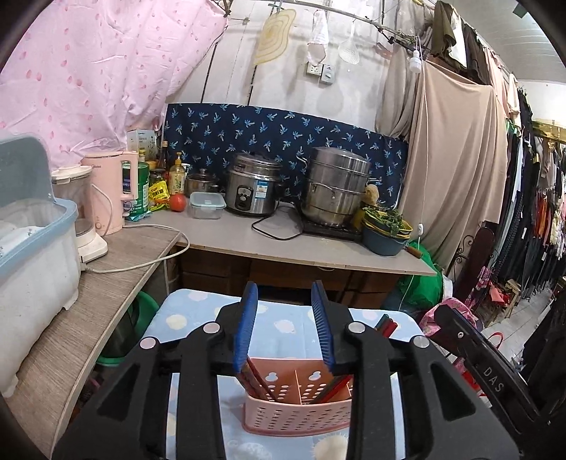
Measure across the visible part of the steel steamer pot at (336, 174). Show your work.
Physical size: about 32.7 cm
Edges: (318, 222), (337, 148)
Size in the image = sqrt((337 - 318)^2 + (222 - 148)^2) = 76 px
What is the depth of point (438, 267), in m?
1.138
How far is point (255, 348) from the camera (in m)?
0.388
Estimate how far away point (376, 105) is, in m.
1.161
